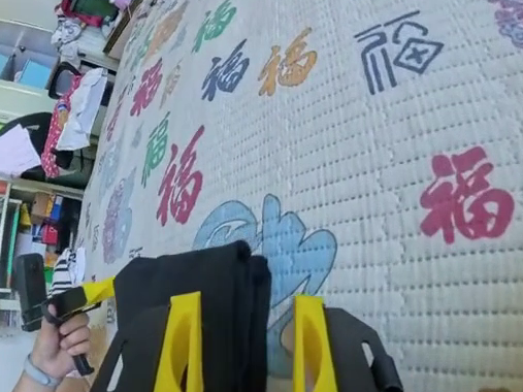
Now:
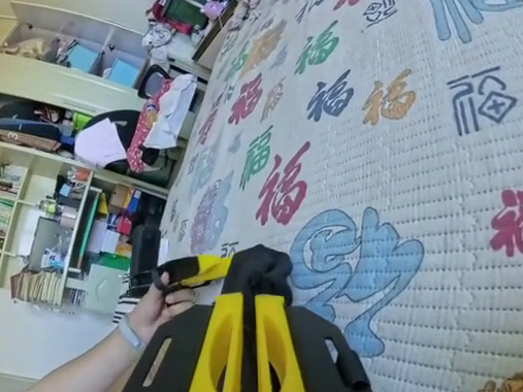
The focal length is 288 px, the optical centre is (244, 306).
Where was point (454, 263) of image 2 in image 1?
[377, 256]
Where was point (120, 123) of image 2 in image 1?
[32, 127]
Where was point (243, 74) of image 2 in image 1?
[146, 61]
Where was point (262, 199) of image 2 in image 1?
[161, 196]
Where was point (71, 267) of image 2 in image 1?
[1, 288]
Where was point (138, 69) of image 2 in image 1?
[50, 68]
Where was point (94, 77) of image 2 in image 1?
[5, 83]
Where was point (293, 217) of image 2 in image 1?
[191, 213]
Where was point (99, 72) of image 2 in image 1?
[10, 77]
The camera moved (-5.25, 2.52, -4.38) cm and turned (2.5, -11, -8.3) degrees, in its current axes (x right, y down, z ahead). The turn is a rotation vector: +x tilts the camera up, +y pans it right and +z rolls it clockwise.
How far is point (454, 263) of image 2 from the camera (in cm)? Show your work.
Same point in image 1: (377, 256)
Lens distortion: too large to triangulate
Depth by eye: about 19.8 cm
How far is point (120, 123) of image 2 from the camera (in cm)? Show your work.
Same point in image 1: (32, 127)
Lens distortion: too large to triangulate
Depth by eye: about 188.5 cm
